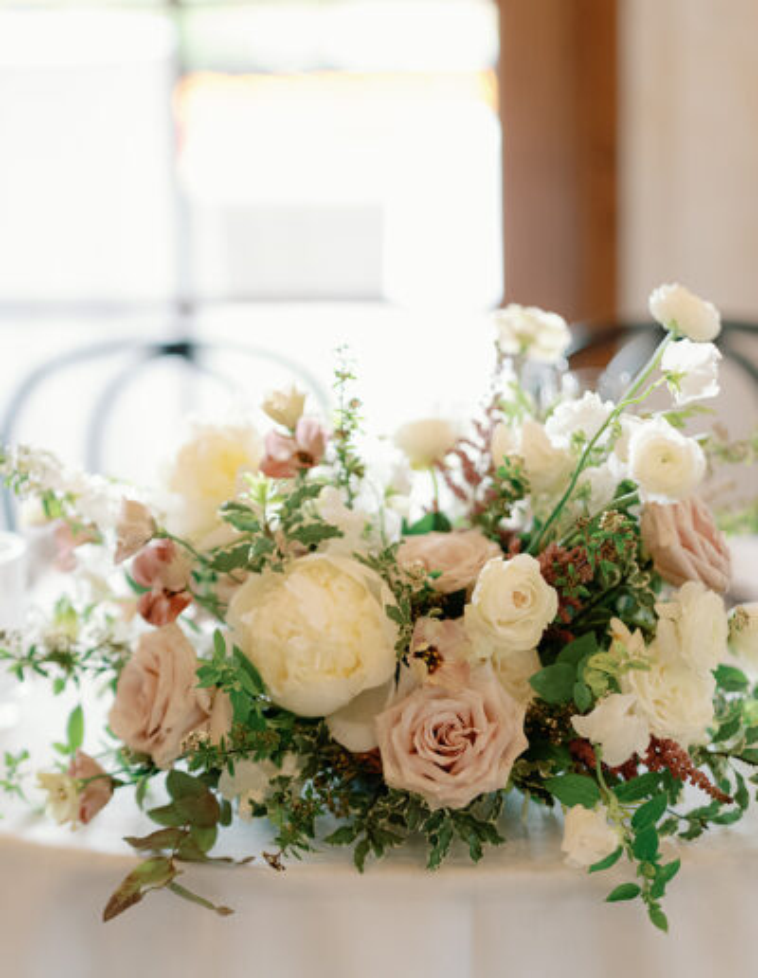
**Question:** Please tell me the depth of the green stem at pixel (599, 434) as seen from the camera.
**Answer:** The camera sees the green stem at pixel (599, 434) at a depth of 1.218m.

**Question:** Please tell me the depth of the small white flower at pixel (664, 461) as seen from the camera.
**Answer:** The camera sees the small white flower at pixel (664, 461) at a depth of 1.167m.

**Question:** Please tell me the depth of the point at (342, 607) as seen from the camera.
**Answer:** The camera sees the point at (342, 607) at a depth of 1.178m.

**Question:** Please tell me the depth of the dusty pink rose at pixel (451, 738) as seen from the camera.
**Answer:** The camera sees the dusty pink rose at pixel (451, 738) at a depth of 1.170m.

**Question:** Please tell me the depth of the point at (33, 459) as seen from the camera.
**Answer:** The camera sees the point at (33, 459) at a depth of 1.307m.

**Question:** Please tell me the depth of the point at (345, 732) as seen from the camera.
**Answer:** The camera sees the point at (345, 732) at a depth of 1.195m.

